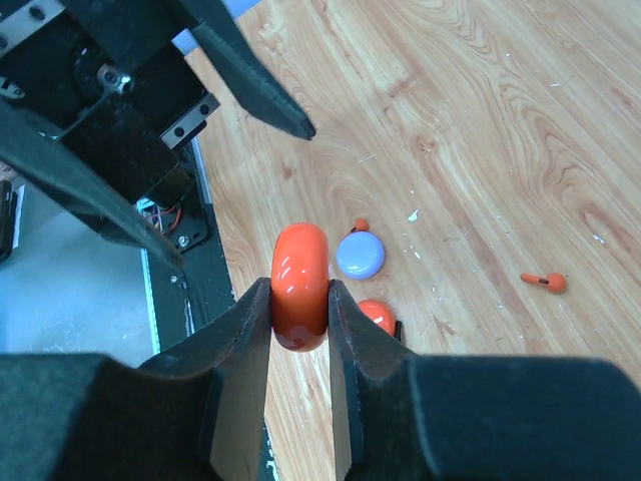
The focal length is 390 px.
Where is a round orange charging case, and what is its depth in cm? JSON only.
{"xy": [301, 251], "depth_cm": 13.4}
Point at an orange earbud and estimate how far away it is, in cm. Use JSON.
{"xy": [555, 283], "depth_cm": 32.0}
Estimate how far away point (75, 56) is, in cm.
18.7
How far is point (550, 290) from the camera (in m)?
0.326
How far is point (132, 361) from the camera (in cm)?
49.1
